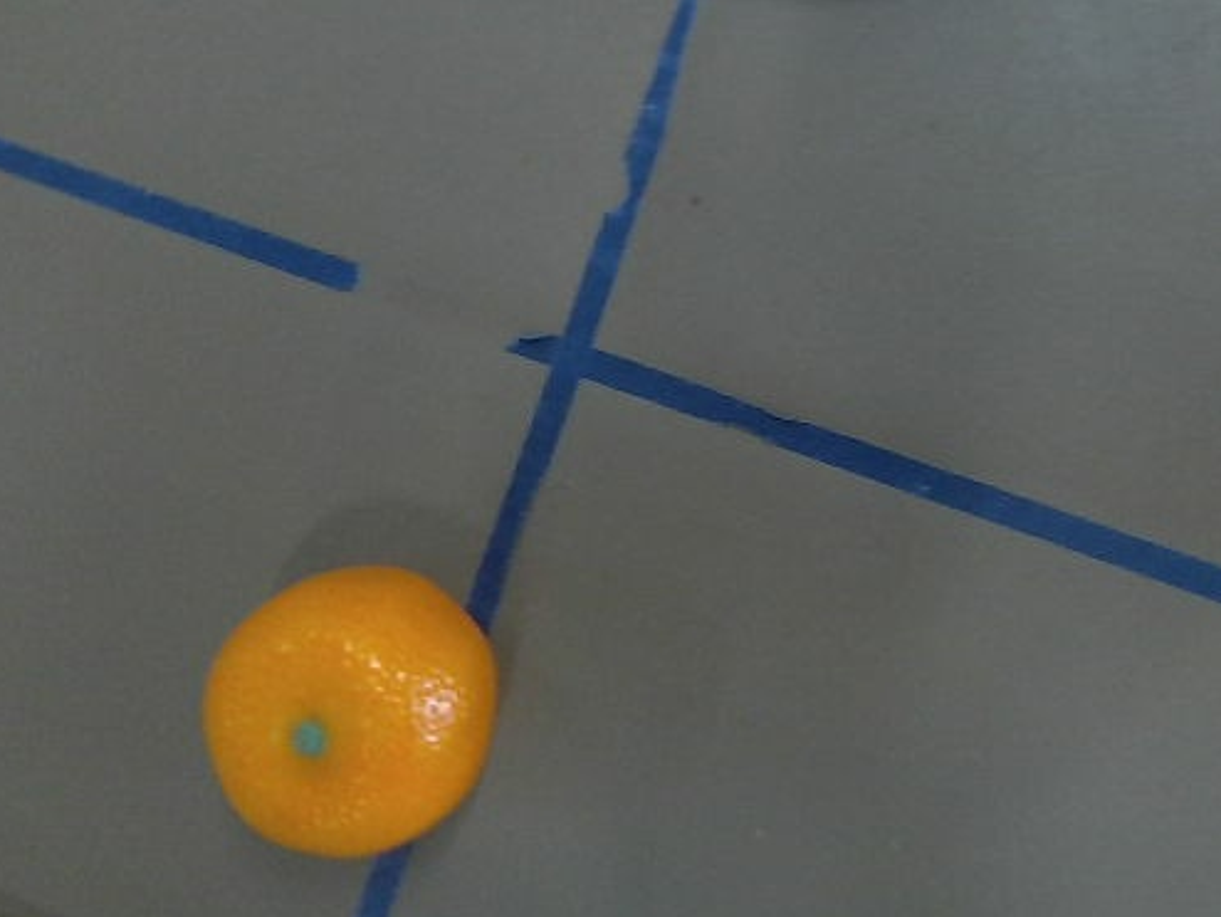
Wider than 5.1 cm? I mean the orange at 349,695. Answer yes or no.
yes
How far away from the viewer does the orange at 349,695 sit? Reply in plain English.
Its depth is about 30.1 cm.
